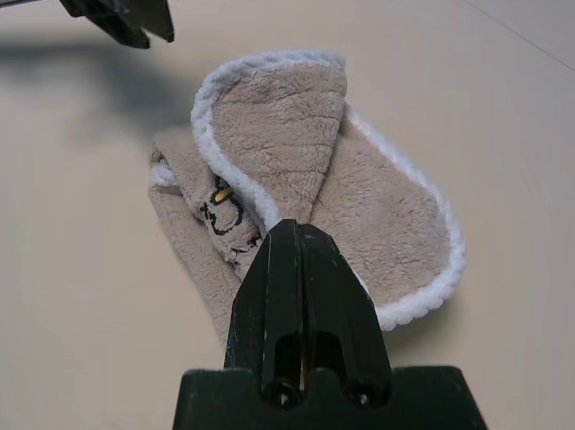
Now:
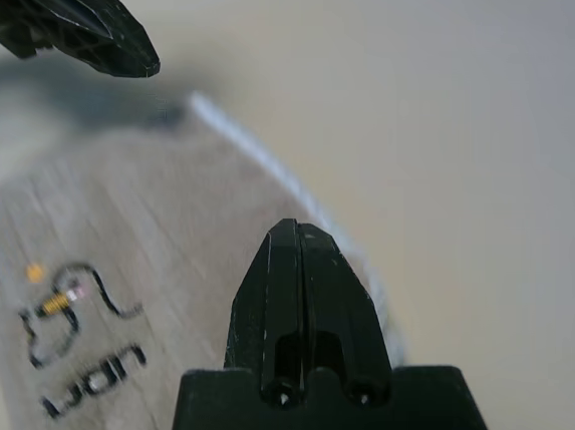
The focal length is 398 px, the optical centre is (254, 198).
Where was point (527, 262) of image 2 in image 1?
[547, 251]
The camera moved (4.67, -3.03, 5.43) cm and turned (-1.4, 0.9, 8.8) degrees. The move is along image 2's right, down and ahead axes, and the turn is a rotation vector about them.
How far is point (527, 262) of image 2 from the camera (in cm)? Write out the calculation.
Match in image 1: (547, 251)
Lens distortion: small
Without the rotation = (547, 251) rotated by (1.4, -0.9, -8.8) degrees = (541, 196)
Shift in y = 196 - 262 = -66 px
Pixels from centre = 196 - 198 = -2 px
Depth = (focal length * move down - pixels from centre * move ahead) / shift = (398 * (-3.03) - (-2) * 5.43) / (-66) = (-1205.94 - (-10.86)) / (-66) = -1195.08 / (-66) = 18.1 cm
